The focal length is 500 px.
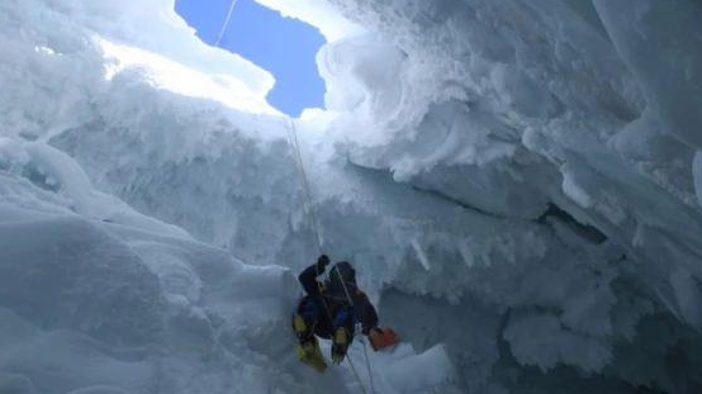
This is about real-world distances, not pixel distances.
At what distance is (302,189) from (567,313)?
4569 millimetres

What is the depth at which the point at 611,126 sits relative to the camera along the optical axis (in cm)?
385

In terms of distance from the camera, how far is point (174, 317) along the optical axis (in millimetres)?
3638

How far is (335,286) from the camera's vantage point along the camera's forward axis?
4.89m

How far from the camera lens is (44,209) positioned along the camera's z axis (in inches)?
188

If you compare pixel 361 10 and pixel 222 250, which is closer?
pixel 222 250

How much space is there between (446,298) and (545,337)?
1.67 meters

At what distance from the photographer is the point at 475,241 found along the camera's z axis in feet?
24.7

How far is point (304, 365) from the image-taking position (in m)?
4.32

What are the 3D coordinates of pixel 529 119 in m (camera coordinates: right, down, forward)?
(1.68, -0.73, 4.77)

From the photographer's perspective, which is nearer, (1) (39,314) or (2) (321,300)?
(1) (39,314)

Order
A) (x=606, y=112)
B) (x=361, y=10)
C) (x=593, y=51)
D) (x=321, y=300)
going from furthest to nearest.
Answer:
1. (x=361, y=10)
2. (x=321, y=300)
3. (x=606, y=112)
4. (x=593, y=51)

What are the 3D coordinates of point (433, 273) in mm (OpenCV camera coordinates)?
(1332, 1223, 8078)

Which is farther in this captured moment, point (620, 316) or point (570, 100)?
point (620, 316)

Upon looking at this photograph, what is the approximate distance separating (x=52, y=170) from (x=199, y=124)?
2128 millimetres

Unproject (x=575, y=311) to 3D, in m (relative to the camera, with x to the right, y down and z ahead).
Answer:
(3.45, 1.75, 7.76)

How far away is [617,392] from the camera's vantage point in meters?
9.62

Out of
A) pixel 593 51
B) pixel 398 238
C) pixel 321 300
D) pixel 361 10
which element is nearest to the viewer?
pixel 593 51

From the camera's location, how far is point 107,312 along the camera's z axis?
3274 mm

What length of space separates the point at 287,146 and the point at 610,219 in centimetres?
457

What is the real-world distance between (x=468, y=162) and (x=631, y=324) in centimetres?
400

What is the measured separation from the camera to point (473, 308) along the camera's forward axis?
908 centimetres

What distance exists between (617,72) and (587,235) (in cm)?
508
